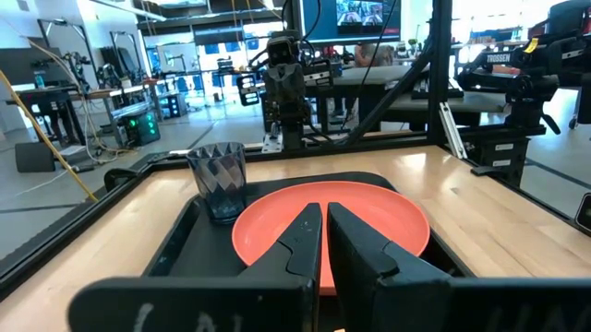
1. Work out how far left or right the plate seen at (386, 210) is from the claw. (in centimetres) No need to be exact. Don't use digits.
Twelve centimetres right.
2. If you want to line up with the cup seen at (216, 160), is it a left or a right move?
Left.
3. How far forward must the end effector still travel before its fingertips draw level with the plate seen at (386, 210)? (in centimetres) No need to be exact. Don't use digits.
Twenty-nine centimetres.
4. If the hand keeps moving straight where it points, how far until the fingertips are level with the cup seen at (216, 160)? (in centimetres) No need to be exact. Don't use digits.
Thirty-three centimetres.
